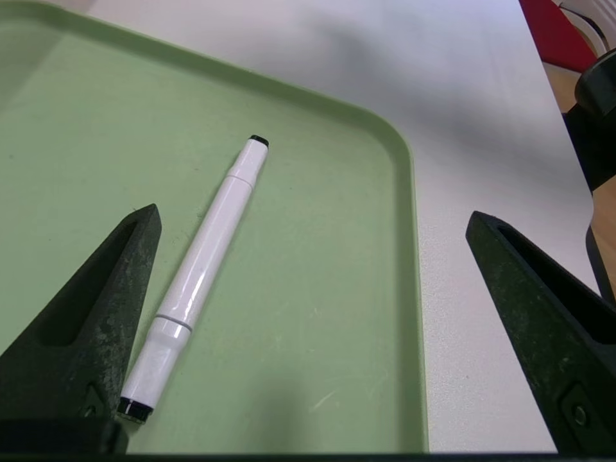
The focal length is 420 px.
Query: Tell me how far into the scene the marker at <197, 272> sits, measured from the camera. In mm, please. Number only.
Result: 173
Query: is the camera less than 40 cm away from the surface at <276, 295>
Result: yes
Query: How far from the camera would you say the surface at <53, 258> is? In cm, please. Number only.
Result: 16.9
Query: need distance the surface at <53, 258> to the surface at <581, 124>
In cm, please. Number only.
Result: 45.6
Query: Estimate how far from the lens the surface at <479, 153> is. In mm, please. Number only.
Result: 313
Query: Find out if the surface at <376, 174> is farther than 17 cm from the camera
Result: yes
